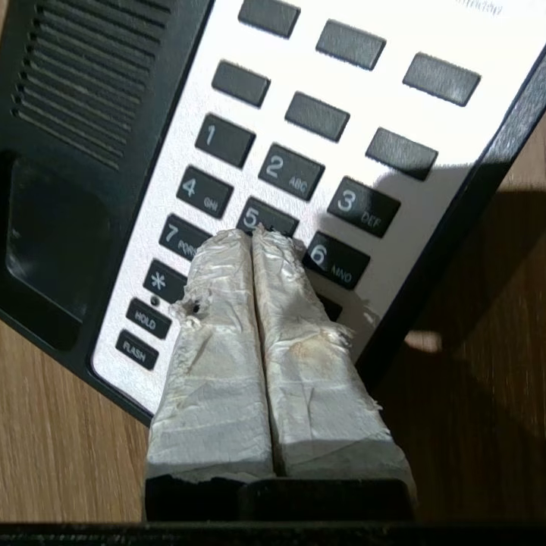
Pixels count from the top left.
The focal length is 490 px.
how long is the dark grey rectangular keys near 292,170
I need it in cm. Number only.
1.4
Camera distance of the dark grey rectangular keys near 292,170? I need it in cm. Number only.
11.9
